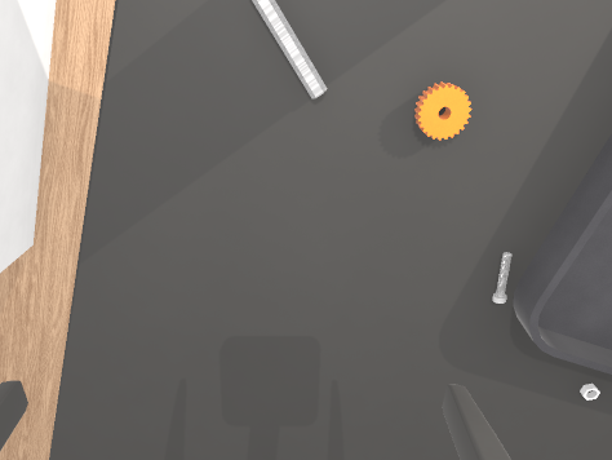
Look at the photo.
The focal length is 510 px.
Tell me the sideways offset of the driver bit at (287, 40) relative to the end effector. [cm] Answer: right: 0.8
Tell me the sideways offset of the gear at (451, 115) relative to the end effector. [cm] Answer: right: 8.8
Tell me the sideways offset of the nut at (590, 394) relative to the end effector. [cm] Answer: right: 21.2
